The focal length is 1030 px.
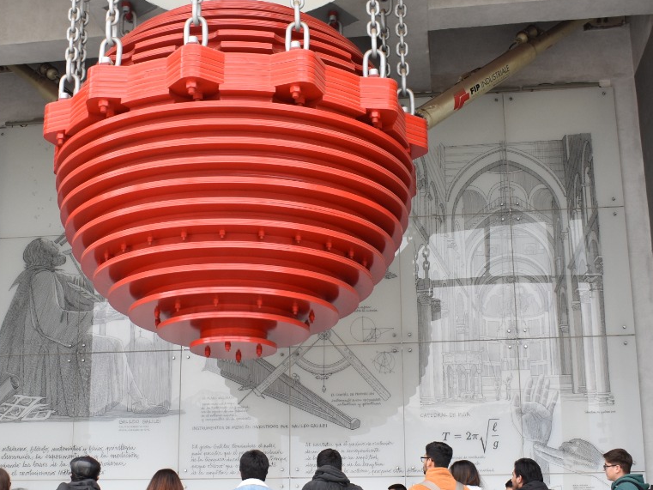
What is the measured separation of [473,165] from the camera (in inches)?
425

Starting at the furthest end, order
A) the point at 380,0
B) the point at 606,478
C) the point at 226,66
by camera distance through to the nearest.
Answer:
1. the point at 606,478
2. the point at 380,0
3. the point at 226,66

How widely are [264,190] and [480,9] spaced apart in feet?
16.0

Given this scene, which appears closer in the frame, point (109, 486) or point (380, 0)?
point (380, 0)

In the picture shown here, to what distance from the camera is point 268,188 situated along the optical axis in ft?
18.0

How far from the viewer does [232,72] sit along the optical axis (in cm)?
550

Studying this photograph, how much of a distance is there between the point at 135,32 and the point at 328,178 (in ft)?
5.68

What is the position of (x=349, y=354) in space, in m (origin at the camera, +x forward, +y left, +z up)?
(10.31, -0.23, -1.10)

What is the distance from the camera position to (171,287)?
18.6 ft

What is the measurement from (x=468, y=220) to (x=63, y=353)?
14.5 ft

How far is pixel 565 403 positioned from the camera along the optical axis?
9954mm

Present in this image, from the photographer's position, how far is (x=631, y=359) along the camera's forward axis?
33.1ft

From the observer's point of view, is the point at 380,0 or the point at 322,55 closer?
the point at 322,55

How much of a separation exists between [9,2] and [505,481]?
6729 millimetres

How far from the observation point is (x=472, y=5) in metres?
9.59

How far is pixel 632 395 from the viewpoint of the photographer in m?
9.98

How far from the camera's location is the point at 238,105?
5.45m

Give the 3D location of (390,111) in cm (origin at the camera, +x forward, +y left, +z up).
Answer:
(584, -35, 74)

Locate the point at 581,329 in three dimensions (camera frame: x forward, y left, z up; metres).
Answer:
(10.20, -2.48, -0.83)

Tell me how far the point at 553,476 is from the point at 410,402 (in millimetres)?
1503

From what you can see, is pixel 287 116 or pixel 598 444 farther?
pixel 598 444

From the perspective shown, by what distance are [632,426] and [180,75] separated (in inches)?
251

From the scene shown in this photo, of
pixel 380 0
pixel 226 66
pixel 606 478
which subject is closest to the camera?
pixel 226 66
